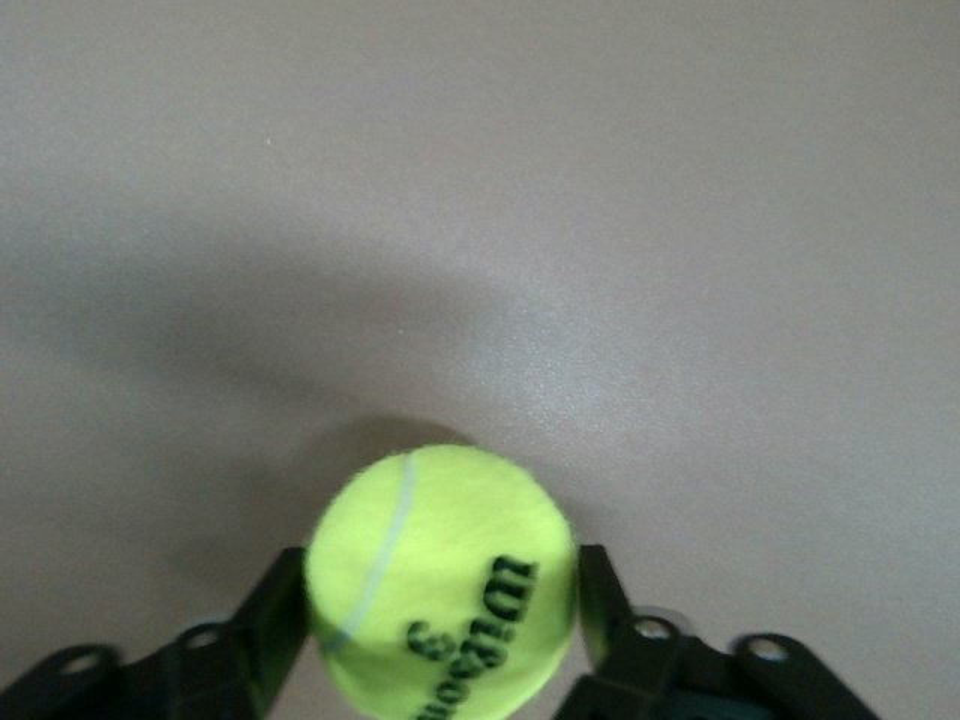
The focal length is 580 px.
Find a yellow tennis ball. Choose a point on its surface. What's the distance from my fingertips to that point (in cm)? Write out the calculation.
Where the fingertips would meet: pixel (445, 573), depth ~ 16.4 cm
Yellow tennis ball: pixel (441, 555), depth ~ 12.8 cm
Ahead = object depth - fingertip depth = 12.8 - 16.4 = -3.6 cm
Right of the fingertips ~ 0.2 cm
Down from the fingertips ~ -1.7 cm
Straight-line distance = sqrt(ahead**2 + right**2 + down**2) = sqrt((-3.6)**2 + 0.2**2 + (-1.7)**2) = 4.0 cm
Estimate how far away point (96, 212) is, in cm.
16.4
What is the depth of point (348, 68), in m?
0.171
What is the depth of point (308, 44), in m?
0.169
